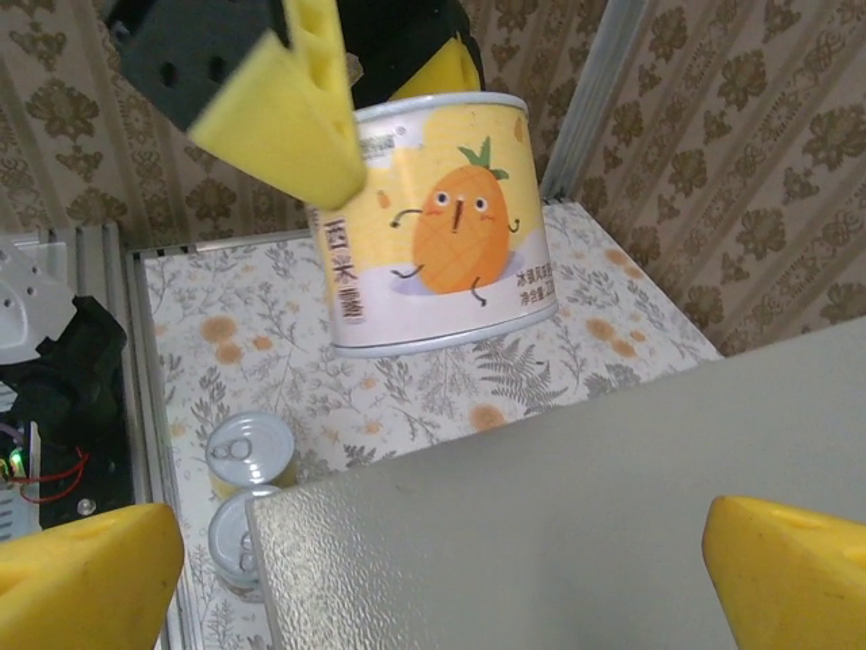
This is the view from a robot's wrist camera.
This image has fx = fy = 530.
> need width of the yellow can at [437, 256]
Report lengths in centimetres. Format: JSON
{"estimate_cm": 6.5}
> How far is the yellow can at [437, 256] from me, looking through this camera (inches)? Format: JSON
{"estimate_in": 5.3}
